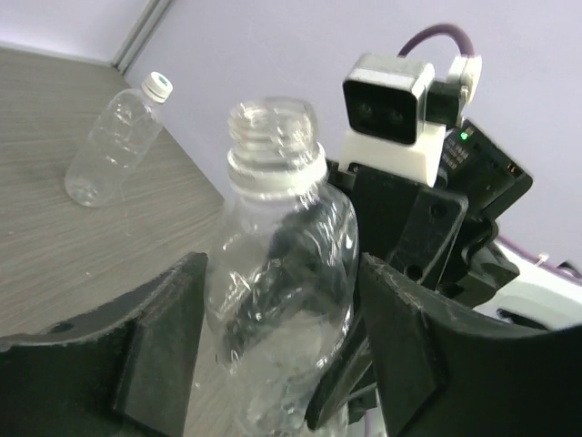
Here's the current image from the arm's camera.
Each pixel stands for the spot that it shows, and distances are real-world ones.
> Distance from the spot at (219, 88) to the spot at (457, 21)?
Best guess: 47.0 cm.
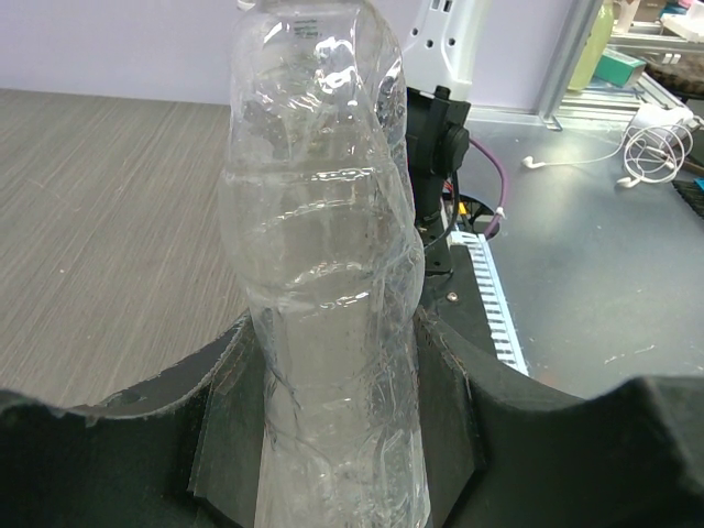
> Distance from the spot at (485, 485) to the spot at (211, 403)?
Best guess: 4.7 cm.
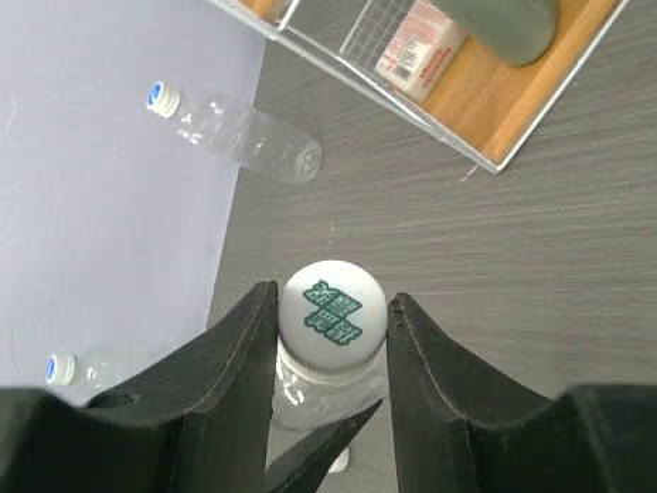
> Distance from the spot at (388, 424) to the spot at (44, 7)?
Best guess: 66.9 cm.
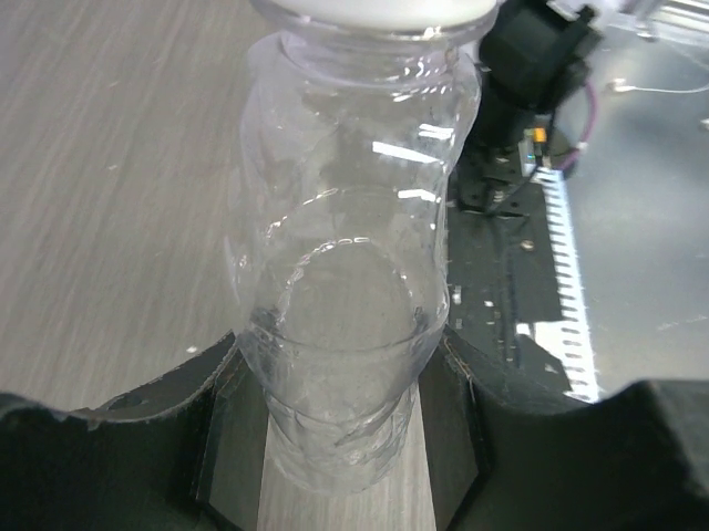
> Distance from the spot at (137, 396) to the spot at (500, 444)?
Best guess: 6.0 cm.
